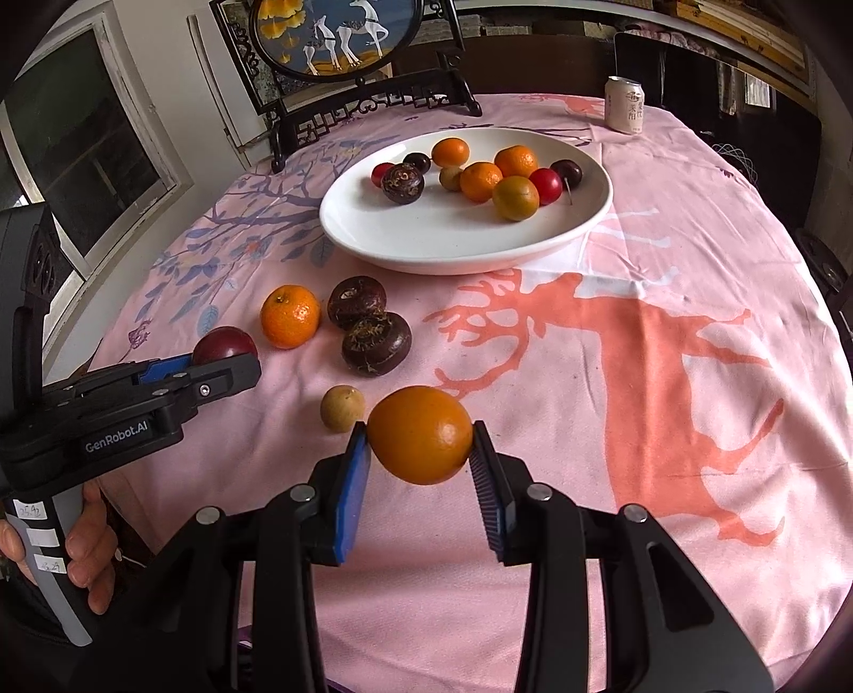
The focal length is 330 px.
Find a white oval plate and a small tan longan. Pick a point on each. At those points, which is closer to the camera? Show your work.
White oval plate: pixel (426, 234), depth ≈ 25.1 cm
Small tan longan: pixel (342, 408), depth ≈ 16.3 cm
Depths: 16.3 < 25.1
Answer: small tan longan
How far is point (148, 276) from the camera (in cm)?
38.2
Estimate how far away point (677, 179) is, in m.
0.248
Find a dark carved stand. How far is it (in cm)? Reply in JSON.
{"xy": [362, 94], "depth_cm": 46.4}
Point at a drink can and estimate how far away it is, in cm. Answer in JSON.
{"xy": [625, 104], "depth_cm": 30.9}
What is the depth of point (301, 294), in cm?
20.5
